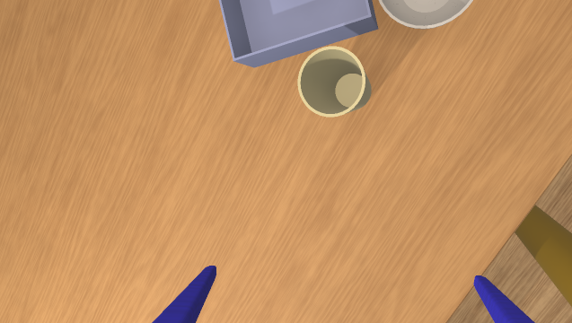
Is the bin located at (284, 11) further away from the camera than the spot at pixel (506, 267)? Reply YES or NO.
NO

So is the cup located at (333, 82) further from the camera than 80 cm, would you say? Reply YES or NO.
NO

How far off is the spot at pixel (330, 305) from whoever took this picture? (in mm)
512 mm

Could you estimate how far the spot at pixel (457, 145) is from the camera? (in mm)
433 mm

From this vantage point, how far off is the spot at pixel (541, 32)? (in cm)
39.1 cm

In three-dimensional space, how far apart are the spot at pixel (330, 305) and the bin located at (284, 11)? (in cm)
39.4 cm

